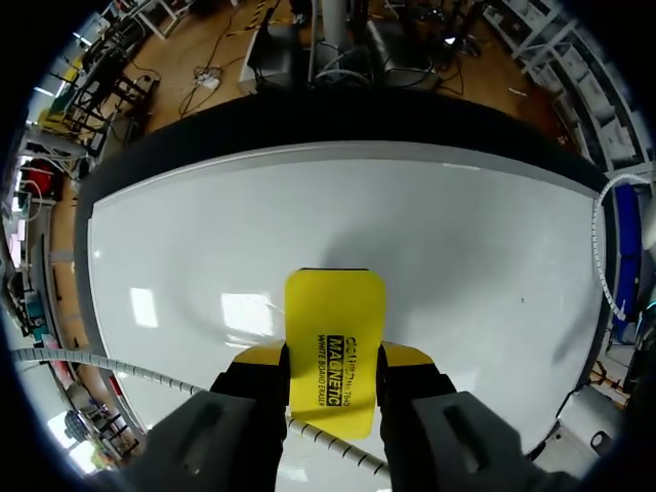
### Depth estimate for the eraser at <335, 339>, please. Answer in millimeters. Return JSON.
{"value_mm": 93}

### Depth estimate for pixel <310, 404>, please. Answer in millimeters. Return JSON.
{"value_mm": 91}

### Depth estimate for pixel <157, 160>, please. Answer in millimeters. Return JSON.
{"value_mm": 162}

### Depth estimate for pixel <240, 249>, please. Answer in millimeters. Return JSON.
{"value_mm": 158}

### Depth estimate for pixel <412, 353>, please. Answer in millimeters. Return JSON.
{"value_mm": 86}

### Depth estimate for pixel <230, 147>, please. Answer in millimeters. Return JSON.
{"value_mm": 159}

